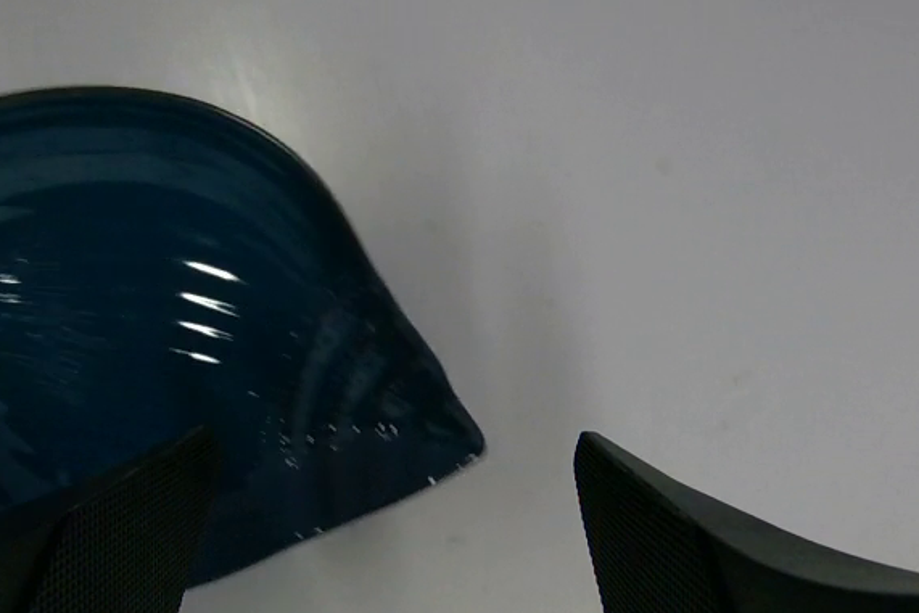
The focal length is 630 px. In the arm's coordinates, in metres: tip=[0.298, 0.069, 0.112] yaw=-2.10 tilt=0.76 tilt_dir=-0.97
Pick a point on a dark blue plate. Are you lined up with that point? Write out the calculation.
Dark blue plate: at (135, 272)
Where the gripper would land if lowered vertically: (315, 369)
Offset right in the image ≈ -0.057 m
Offset up in the image ≈ 0.035 m
Image right, in the arm's axes = (cos(yaw), sin(yaw)) = (cos(-2.10), sin(-2.10)) = (-0.505, -0.863)
Image up, in the arm's axes = (-sin(yaw), cos(yaw)) = (0.863, -0.505)
Move = offset right × image right + offset up × image up = -0.057 × (-0.505, -0.863) + 0.035 × (0.863, -0.505) = (0.059, 0.032) m
Goal = tip + move = (0.298, 0.069) + (0.059, 0.032) = (0.357, 0.101) m
Distance to move = √(0.059² + 0.032²) = 0.067 m
Lined up (within 0.02 m)? 0.067 ≥ 0.02, so no
